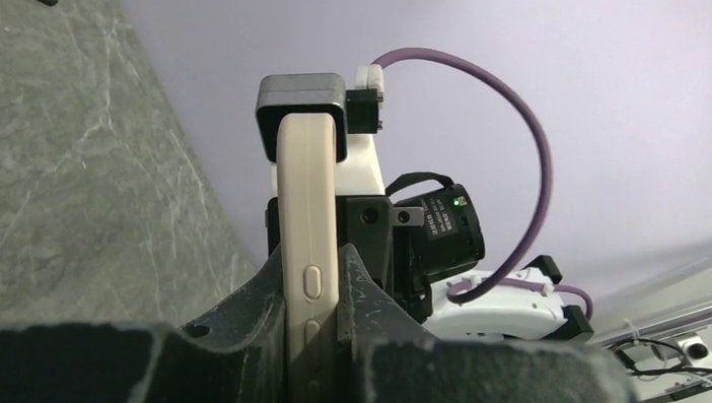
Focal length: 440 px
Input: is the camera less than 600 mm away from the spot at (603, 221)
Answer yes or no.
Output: no
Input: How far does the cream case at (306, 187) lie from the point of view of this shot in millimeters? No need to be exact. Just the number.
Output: 88
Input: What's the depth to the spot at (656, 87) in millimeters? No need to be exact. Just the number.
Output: 698
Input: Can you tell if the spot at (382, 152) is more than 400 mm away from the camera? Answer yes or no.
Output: yes
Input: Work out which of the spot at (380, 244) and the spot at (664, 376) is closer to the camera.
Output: spot at (380, 244)
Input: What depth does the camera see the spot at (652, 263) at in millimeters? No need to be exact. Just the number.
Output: 796
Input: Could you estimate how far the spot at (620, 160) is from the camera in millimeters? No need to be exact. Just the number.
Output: 734
